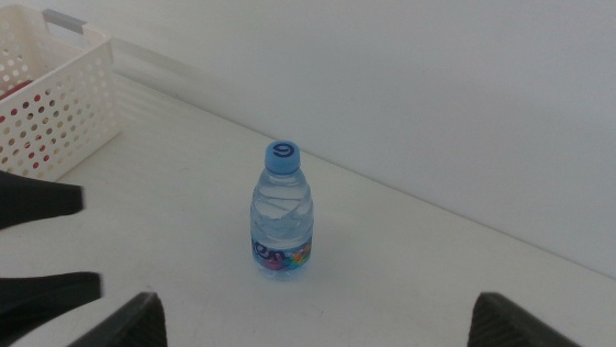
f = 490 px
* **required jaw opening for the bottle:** 2.4 inches
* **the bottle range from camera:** 18.3 inches
